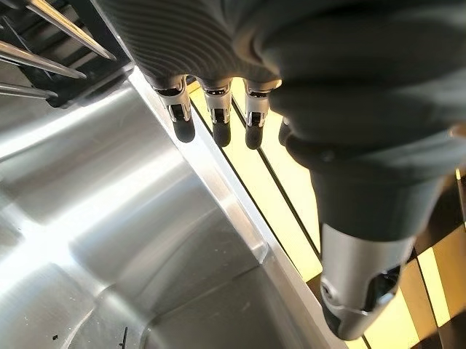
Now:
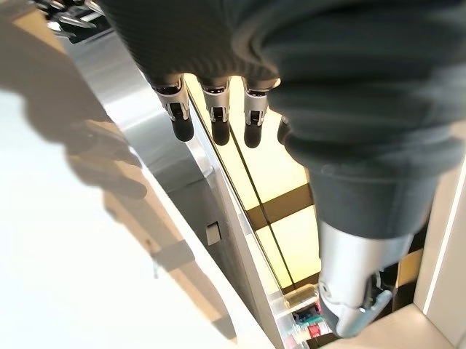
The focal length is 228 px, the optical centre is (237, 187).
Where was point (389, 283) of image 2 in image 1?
on the gripper
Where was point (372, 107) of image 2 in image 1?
on the gripper
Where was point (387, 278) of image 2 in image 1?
on the gripper
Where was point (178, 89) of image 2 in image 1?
on the gripper
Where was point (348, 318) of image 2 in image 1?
on the gripper
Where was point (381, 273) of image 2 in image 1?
on the gripper
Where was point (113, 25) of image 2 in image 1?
on the gripper
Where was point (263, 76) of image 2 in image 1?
on the gripper
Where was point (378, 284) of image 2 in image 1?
on the gripper
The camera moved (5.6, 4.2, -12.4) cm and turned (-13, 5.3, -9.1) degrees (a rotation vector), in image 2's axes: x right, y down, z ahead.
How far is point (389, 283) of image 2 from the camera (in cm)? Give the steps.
In image 1: it moves with the camera, so can't triangulate
Estimated depth ≈ 6.9 cm
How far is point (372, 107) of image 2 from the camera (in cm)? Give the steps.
In image 1: it moves with the camera, so can't triangulate
Estimated depth ≈ 4.1 cm
